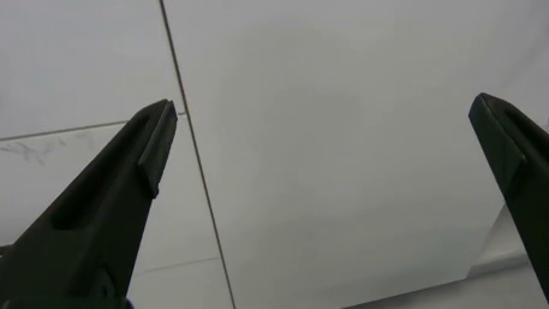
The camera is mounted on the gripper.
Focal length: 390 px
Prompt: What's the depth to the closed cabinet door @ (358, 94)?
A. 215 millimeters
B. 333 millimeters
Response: B.

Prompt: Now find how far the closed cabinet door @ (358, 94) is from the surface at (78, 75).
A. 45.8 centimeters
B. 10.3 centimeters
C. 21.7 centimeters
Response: C.

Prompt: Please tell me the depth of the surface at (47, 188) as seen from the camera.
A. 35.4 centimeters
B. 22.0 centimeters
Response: A.

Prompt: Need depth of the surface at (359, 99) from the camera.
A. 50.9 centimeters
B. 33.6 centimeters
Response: B.

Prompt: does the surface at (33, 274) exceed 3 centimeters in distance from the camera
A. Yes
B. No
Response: A.

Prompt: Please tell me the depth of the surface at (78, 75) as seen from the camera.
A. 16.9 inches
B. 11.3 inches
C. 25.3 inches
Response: B.

